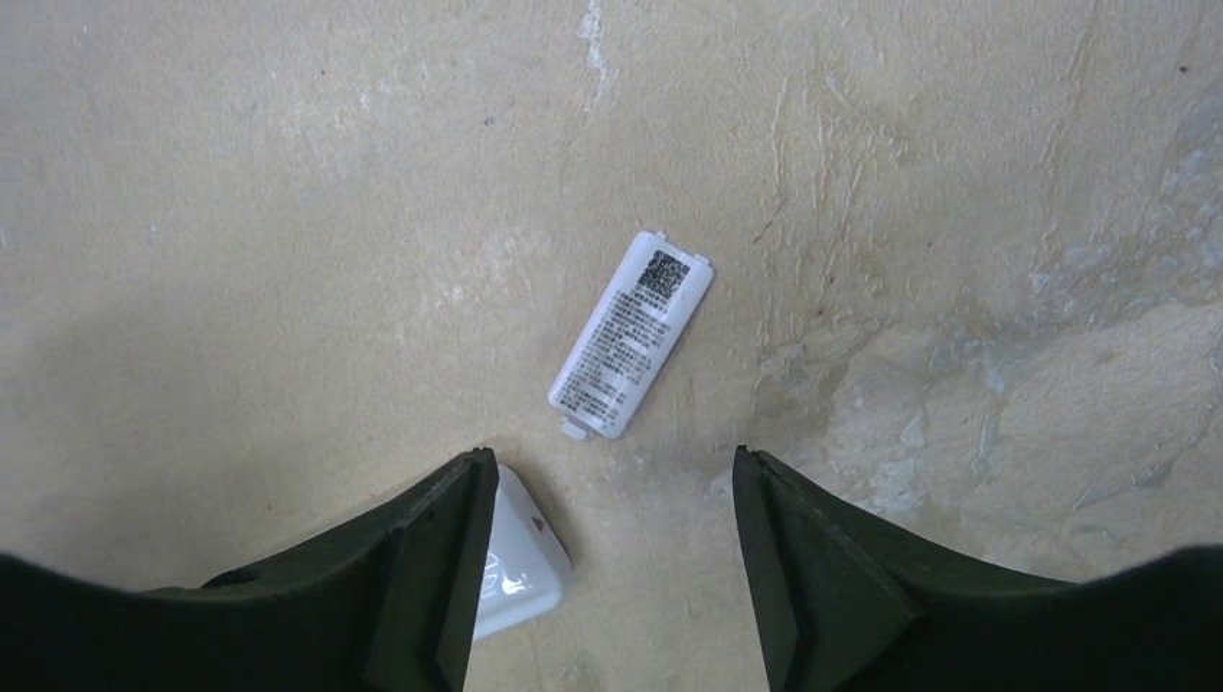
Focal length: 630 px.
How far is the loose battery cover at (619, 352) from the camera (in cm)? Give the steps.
Real span ≈ 5.7 cm
Opposite edges: (578, 426), (678, 249)
Apparent span = sqrt((678 - 578)^2 + (426 - 249)^2) = 203 px
Depth = focal length * real span / apparent span = 630 * 5.7 / 203 = 17.7 cm
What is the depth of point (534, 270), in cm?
17.9
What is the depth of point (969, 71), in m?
0.151
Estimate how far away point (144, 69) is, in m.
0.182
